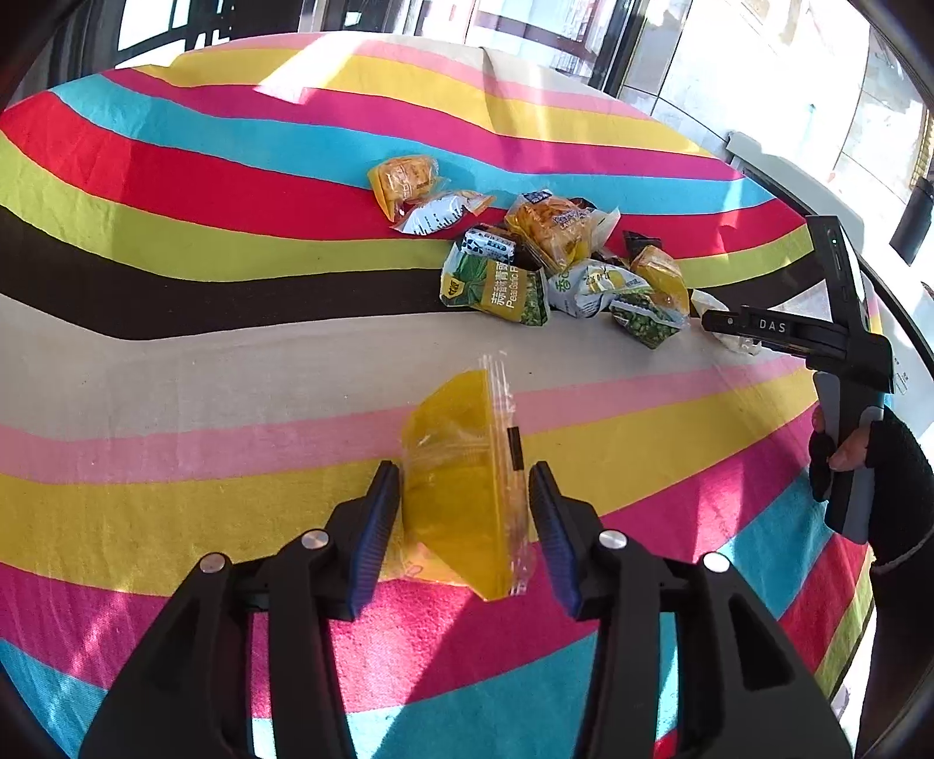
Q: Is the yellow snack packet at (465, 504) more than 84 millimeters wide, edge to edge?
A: No.
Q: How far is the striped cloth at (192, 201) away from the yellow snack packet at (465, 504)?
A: Roughly 250 millimeters.
